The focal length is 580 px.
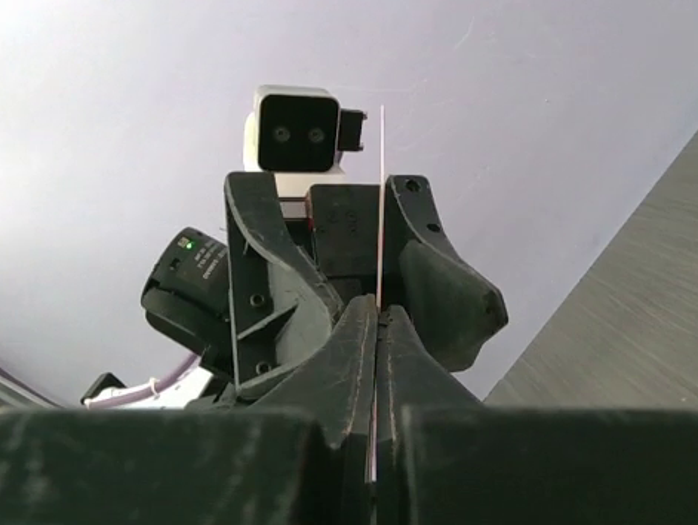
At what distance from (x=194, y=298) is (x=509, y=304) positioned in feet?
1.834

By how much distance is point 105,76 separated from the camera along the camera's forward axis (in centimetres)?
70.6

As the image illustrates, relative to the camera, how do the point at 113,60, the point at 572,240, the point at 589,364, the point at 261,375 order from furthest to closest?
1. the point at 572,240
2. the point at 113,60
3. the point at 589,364
4. the point at 261,375

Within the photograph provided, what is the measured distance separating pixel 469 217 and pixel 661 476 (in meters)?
0.748

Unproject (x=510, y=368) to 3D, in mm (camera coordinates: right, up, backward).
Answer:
(211, -138, -749)

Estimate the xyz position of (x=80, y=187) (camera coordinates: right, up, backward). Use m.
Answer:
(-0.332, 0.093, -0.738)

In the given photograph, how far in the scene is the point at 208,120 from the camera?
2.369 feet

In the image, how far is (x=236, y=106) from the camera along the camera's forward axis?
71.9 cm

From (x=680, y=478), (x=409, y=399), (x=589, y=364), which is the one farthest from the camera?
(x=589, y=364)

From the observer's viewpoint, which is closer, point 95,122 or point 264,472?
point 264,472

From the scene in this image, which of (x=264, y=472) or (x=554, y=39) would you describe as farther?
(x=554, y=39)

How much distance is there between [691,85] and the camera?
0.732 metres

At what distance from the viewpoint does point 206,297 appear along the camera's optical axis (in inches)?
12.91

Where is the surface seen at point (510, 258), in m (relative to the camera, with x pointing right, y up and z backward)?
(0.219, 0.005, -0.776)

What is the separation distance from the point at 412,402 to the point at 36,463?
57 mm

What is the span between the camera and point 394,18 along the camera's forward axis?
2.311 feet

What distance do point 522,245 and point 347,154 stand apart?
0.867 feet

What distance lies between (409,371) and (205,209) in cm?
68.2

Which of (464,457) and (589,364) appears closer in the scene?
(464,457)

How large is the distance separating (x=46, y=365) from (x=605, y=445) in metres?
0.878

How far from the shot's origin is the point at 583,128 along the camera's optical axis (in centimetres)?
74.0

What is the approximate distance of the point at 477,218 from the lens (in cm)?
76.3

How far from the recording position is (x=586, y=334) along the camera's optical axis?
63.5 centimetres
